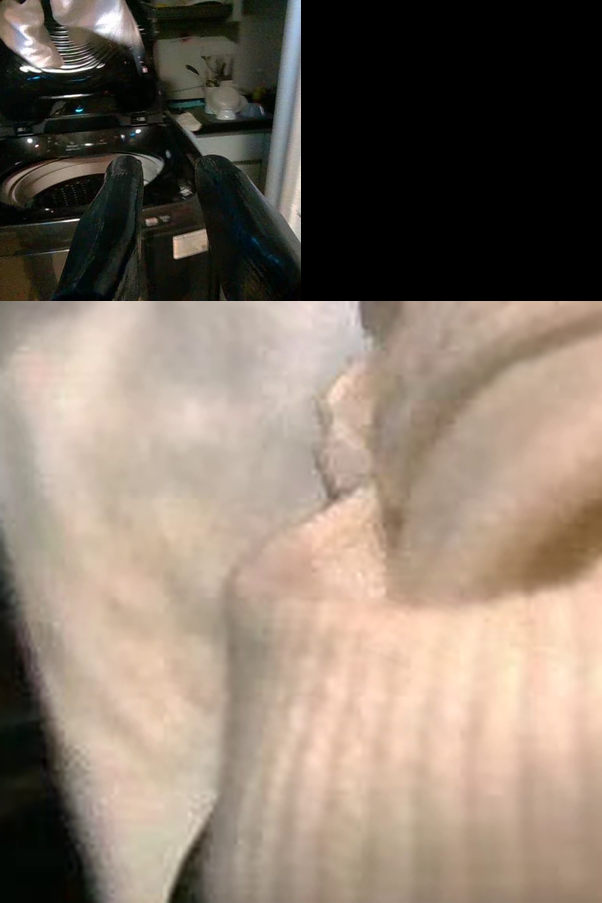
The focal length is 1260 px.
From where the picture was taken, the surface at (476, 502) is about 2 inches away.
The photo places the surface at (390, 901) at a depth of 2 inches.
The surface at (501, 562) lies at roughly 2 inches from the camera.
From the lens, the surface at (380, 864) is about 2 inches away.
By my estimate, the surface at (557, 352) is 2 inches from the camera.
